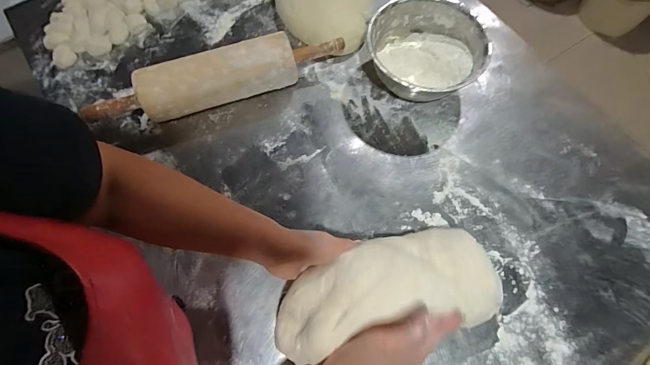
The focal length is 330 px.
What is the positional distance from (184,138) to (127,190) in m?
0.25

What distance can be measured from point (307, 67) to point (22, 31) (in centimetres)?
47.7

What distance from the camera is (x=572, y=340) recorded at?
17.19 inches

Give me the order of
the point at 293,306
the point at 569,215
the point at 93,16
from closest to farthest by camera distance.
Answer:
the point at 293,306 < the point at 569,215 < the point at 93,16

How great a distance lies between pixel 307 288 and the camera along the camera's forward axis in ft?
1.20

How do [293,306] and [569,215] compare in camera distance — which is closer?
[293,306]

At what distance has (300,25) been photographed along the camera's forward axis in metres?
0.56

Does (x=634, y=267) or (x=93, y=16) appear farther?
(x=93, y=16)

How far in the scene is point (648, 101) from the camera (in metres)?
1.27

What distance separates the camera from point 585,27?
1.33m

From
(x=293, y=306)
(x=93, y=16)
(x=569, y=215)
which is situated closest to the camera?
(x=293, y=306)

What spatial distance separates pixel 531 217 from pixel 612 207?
115mm

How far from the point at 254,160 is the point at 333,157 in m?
0.12

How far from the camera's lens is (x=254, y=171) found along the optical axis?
1.676 ft

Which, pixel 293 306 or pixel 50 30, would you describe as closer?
pixel 293 306

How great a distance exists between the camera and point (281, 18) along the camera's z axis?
1.904 ft

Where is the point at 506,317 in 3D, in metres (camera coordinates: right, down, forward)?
(0.246, 0.183, 0.449)

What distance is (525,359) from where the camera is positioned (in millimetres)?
432

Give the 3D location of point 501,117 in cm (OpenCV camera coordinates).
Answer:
(29.1, -10.8, 54.9)

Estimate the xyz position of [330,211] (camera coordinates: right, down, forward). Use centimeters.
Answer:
(0.7, 4.4, 49.7)

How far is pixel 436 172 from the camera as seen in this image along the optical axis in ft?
1.71

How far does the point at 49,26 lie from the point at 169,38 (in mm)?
177

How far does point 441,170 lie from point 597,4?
131.5 cm
